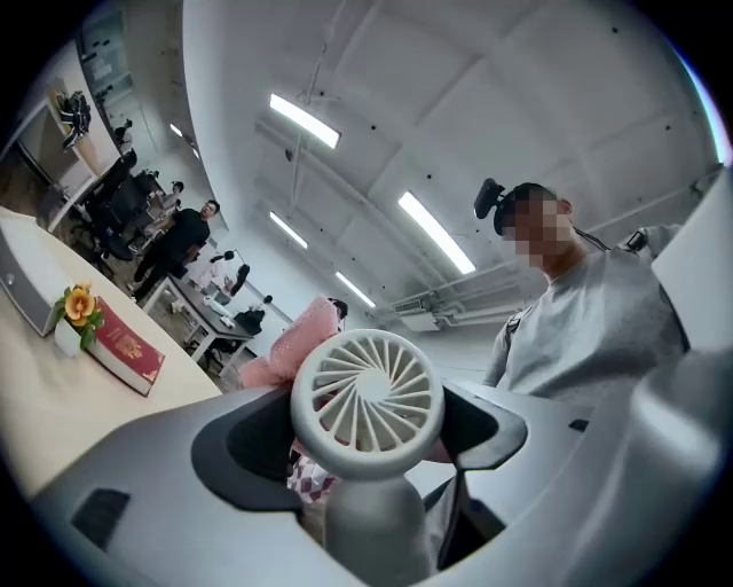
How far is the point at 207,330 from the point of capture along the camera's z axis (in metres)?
1.13

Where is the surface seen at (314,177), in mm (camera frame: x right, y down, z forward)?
(-909, -2159, 2700)

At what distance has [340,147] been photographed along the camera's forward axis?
2.31 meters

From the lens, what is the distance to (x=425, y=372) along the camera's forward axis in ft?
0.31

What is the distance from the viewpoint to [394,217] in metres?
2.84

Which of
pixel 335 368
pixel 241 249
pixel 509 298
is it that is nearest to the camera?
pixel 335 368

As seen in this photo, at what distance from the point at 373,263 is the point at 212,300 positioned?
10.363 feet

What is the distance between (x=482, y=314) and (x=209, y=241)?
6530 mm

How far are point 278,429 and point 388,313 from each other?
4.67 meters

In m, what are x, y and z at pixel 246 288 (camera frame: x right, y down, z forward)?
(-3.148, -0.217, 4.101)

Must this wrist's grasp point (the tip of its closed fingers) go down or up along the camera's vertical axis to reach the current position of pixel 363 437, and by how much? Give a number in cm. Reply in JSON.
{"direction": "down", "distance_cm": 2.1}

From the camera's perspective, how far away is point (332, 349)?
0.322ft

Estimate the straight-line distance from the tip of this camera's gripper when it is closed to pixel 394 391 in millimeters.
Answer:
22

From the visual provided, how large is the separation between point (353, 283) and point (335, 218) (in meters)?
1.51

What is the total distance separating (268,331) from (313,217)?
3.09m

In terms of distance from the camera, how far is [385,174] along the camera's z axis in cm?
237.2

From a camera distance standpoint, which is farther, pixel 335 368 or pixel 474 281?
pixel 474 281

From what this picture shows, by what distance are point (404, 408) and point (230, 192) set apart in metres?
5.17

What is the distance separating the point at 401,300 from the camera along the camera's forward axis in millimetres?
3613

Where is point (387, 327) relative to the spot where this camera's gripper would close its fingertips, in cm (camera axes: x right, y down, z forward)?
(70.3, 90.8, 517.3)

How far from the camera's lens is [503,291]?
2248 mm

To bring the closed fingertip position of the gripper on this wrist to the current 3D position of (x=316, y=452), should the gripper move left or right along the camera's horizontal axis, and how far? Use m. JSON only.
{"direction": "left", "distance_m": 0.032}

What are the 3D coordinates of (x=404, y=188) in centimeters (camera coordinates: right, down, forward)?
(61.9, -166.7, 238.2)

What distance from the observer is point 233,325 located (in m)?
1.66

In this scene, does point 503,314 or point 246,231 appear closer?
point 503,314

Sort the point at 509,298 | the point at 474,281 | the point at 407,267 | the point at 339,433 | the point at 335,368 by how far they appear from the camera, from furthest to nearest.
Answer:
the point at 407,267
the point at 474,281
the point at 509,298
the point at 335,368
the point at 339,433

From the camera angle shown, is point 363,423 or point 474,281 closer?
point 363,423
